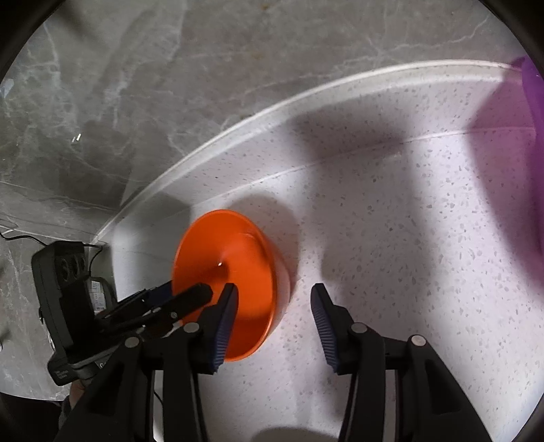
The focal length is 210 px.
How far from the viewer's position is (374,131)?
0.435 ft

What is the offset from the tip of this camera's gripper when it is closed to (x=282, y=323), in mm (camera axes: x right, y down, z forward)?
(7, 32, 25)

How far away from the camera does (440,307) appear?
0.312 ft

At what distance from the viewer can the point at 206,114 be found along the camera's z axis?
143mm

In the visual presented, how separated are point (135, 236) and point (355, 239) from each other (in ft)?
1.266

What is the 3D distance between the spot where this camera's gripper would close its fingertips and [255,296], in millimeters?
40

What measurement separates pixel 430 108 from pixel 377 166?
0.070m

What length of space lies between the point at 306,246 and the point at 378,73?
136mm

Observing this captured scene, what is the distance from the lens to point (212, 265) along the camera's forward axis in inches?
7.10

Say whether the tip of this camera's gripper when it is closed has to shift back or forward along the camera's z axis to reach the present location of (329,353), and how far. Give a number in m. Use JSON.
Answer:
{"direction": "back", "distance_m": 0.056}

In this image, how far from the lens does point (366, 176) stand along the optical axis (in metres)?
0.136

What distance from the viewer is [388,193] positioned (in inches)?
4.95

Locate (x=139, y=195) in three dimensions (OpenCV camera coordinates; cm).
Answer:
(-18.9, -5.8, 24.9)

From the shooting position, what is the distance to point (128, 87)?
9.5cm

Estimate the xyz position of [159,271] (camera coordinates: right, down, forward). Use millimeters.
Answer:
(-165, 52, 267)

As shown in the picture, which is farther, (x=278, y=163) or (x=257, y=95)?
(x=278, y=163)

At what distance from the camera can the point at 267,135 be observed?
0.151 metres

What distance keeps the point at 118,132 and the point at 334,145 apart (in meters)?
0.197

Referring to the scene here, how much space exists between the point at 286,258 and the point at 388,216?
0.082 metres

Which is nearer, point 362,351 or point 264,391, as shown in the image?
point 362,351

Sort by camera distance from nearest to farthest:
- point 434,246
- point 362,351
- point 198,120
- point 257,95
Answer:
point 362,351, point 434,246, point 257,95, point 198,120

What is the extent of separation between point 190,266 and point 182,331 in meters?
0.107

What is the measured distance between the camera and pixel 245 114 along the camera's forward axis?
14.3 cm

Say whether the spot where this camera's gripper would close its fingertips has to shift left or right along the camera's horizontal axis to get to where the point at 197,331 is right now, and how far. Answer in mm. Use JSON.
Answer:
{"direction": "left", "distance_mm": 31}

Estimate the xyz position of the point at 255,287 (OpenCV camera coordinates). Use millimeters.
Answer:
(-14, 42, 165)

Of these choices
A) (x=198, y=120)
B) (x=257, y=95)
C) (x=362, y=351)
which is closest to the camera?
(x=362, y=351)

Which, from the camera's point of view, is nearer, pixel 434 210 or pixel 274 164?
pixel 434 210
